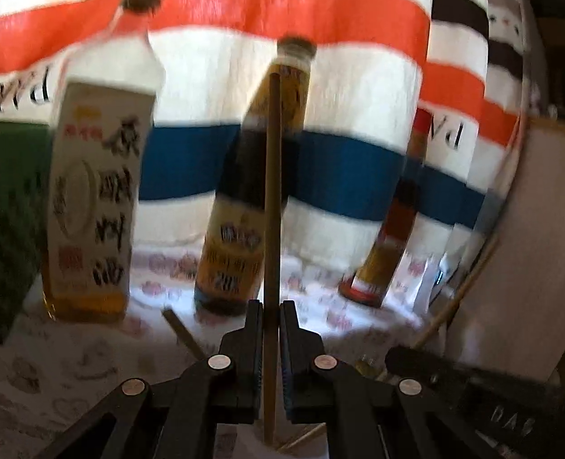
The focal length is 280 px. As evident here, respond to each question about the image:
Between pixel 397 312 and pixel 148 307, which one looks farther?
pixel 397 312

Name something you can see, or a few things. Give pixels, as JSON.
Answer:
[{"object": "chopstick", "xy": [272, 205]}]

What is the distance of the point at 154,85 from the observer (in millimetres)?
138

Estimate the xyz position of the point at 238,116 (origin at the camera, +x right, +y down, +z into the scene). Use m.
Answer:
(-0.034, -0.091, 0.209)

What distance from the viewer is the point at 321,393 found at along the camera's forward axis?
0.07 metres

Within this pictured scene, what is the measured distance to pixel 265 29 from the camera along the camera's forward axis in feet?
0.61

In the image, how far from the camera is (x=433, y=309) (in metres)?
0.36

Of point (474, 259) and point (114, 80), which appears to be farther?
point (474, 259)

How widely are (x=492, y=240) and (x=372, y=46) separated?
12.65 inches

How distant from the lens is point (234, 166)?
207 millimetres

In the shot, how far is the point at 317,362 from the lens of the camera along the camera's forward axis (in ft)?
0.25

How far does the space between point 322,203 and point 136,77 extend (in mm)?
160

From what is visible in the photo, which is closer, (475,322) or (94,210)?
(94,210)

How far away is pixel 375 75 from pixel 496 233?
0.994 feet

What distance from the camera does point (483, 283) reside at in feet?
1.08

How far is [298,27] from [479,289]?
1.333 ft

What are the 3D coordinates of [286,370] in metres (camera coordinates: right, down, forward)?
(0.002, 0.043, 0.078)

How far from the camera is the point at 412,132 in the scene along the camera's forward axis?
289mm
